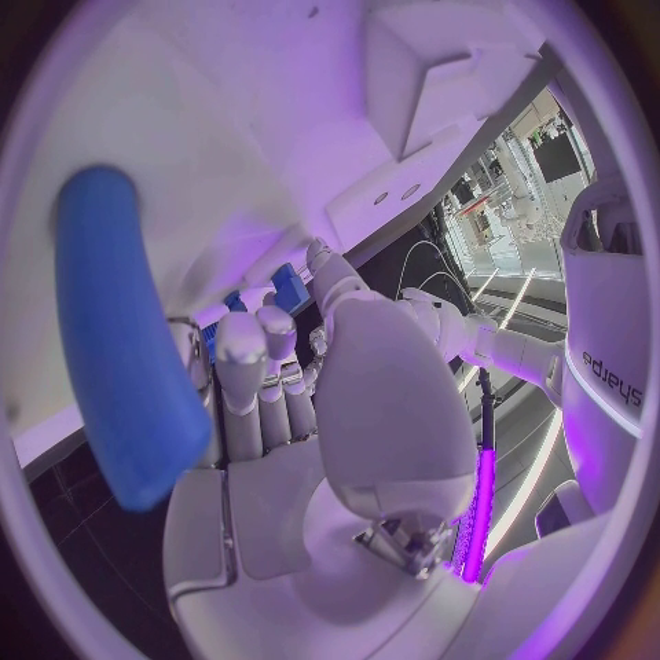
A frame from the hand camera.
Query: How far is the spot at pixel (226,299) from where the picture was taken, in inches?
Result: About 5.1 inches
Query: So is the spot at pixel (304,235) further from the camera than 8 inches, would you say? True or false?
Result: False
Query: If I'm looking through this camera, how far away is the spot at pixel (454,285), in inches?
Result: About 24.5 inches
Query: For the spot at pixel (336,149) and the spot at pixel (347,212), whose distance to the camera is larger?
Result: The spot at pixel (347,212)
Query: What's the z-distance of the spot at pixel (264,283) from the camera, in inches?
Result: About 5.4 inches
